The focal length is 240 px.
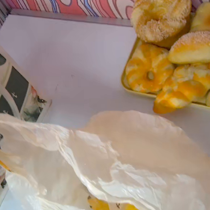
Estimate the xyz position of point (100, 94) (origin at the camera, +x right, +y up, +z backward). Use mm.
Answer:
(-12, 20, -590)

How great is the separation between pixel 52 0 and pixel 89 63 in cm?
25.6

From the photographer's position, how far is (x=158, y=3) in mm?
548

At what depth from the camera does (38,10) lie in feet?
2.741

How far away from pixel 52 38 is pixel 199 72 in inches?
17.09

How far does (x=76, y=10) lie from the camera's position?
0.763m

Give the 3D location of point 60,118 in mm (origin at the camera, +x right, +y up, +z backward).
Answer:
(-109, -36, -591)

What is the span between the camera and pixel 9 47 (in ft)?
2.541

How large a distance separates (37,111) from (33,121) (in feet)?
0.084

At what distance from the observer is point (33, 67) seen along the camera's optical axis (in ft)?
2.307

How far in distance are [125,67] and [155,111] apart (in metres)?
0.141

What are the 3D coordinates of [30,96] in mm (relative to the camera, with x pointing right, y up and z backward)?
(-171, 15, -559)

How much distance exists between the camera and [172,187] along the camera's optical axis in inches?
9.05

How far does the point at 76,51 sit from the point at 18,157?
1.424 ft

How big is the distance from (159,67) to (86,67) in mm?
196

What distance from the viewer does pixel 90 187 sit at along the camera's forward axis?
249 mm

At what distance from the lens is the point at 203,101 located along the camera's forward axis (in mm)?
497

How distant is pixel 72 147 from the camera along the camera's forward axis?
0.276m
